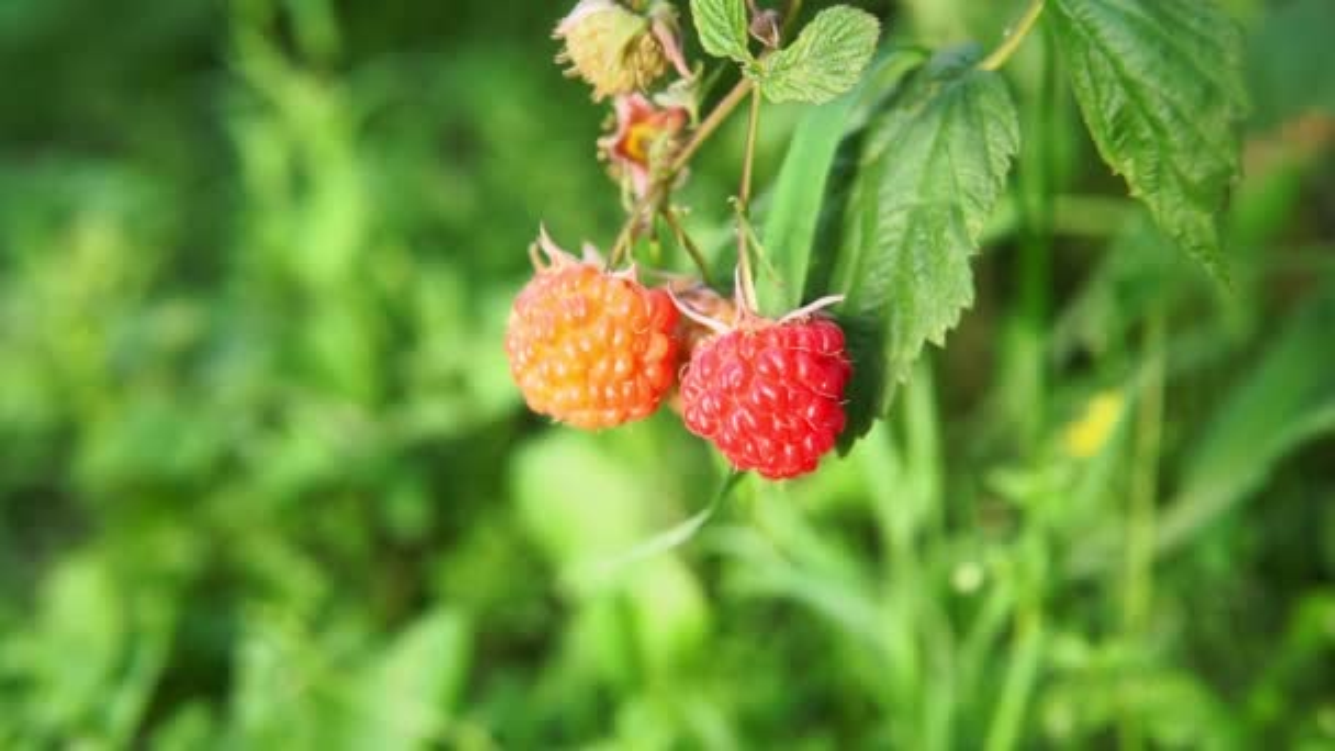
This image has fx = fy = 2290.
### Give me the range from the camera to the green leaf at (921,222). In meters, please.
About 0.235 meters

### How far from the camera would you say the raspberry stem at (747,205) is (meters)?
About 0.249 meters

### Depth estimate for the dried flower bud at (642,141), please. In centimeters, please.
About 24.3 centimeters

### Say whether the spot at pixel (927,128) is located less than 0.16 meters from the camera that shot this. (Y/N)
N

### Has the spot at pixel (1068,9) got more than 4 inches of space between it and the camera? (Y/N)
Y

